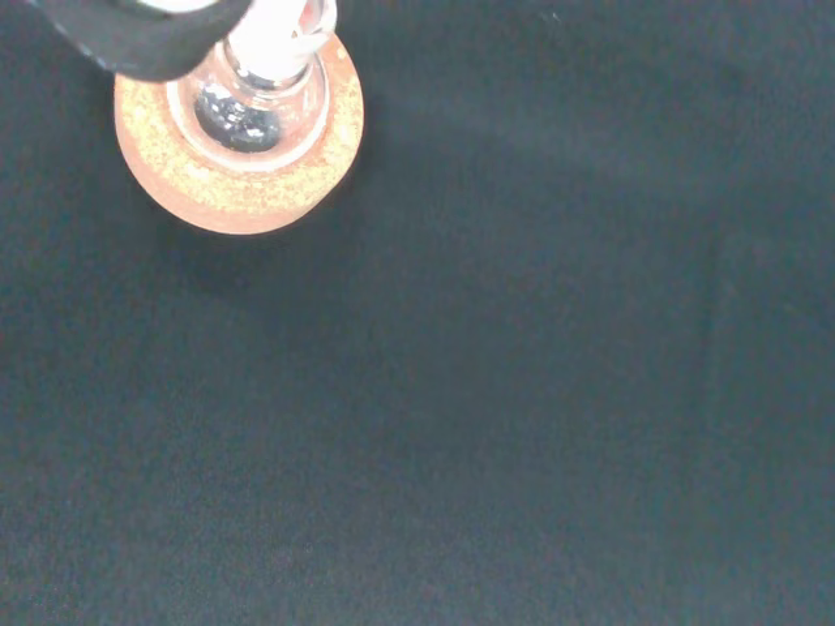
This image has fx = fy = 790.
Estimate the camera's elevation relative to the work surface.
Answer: Roughly 28.3 cm
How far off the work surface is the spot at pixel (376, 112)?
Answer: Roughly 0.0 cm
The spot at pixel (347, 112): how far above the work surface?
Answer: Roughly 3.1 cm
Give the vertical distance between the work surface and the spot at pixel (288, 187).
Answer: Roughly 3.0 cm
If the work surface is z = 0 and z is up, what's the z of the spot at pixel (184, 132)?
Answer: Roughly 3.3 cm
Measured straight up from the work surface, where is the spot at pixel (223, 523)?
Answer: Roughly 0.0 cm
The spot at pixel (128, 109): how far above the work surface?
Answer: Roughly 3.1 cm
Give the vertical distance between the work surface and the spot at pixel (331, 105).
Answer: Roughly 3.3 cm
